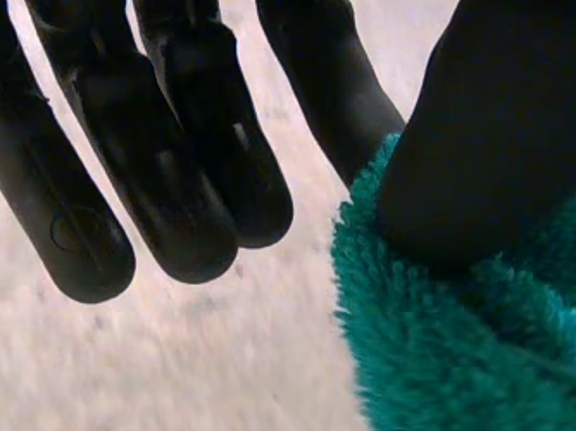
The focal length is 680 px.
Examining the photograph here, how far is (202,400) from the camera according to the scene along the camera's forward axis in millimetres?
669

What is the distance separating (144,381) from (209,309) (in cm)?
11.7

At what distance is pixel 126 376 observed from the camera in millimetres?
643

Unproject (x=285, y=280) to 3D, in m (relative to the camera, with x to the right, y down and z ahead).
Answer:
(-0.003, 0.078, 0.809)

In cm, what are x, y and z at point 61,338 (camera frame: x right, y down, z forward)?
(-21.6, 11.7, 63.1)

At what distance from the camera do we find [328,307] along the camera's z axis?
2.689 ft

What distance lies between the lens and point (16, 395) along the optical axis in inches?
22.92

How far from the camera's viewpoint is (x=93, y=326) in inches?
25.78

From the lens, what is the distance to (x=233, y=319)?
2.431 feet

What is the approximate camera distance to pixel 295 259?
834mm

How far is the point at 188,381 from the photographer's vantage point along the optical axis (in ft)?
2.21

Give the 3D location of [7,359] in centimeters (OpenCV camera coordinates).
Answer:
(-25.4, 13.0, 59.6)

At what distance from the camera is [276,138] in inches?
36.87
